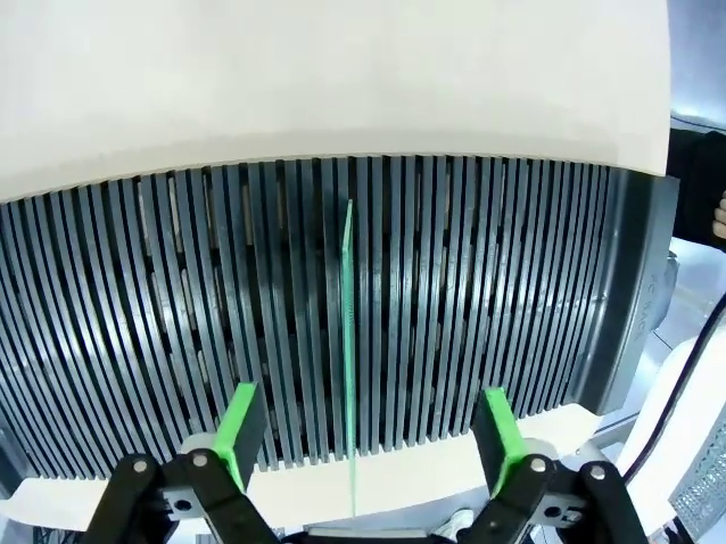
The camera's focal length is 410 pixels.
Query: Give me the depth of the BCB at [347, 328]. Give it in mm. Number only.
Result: 194
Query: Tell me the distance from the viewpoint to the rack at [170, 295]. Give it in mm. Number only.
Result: 176
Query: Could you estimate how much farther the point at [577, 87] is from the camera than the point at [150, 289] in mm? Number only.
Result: 39
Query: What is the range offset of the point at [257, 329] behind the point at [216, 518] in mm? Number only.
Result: 123
